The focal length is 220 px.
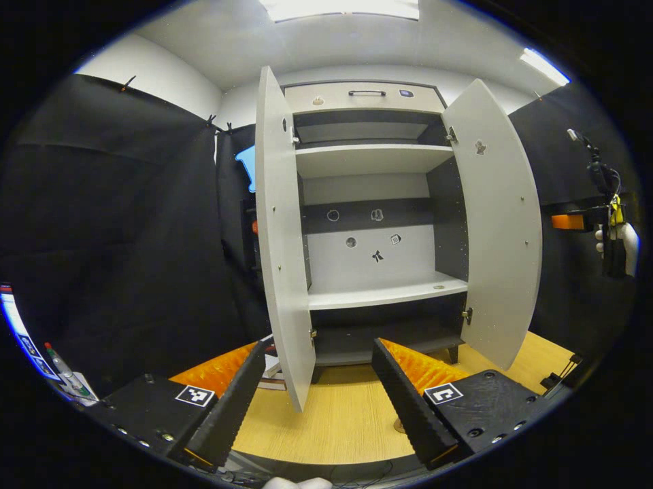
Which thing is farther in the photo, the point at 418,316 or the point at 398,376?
the point at 418,316

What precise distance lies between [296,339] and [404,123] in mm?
743

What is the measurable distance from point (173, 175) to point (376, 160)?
31.64 inches

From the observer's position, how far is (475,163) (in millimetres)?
412

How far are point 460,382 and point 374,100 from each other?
0.686m

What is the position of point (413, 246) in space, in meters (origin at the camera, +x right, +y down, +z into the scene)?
(0.323, 0.006, 0.778)

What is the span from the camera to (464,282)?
0.544 meters

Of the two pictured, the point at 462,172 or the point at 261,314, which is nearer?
the point at 462,172

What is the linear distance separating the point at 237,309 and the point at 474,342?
114.7 cm

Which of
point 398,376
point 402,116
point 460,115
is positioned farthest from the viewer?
point 402,116

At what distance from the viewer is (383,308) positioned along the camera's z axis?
77.1 centimetres

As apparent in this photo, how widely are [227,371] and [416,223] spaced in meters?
0.794

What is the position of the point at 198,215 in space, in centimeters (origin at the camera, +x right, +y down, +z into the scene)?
(-59.4, -15.5, 89.0)

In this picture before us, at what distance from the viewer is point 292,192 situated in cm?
44.4

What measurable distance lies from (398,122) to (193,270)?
103.4 centimetres

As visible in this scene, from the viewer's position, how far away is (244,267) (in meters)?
1.107

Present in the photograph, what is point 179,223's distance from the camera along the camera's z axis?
2.547 feet

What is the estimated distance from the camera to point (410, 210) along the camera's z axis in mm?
762

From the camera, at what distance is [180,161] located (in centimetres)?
74.8

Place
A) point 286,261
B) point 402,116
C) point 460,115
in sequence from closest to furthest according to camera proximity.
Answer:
1. point 286,261
2. point 460,115
3. point 402,116

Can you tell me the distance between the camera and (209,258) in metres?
0.960

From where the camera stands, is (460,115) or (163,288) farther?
(163,288)

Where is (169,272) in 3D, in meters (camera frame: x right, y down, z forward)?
(-0.625, 0.124, 0.704)
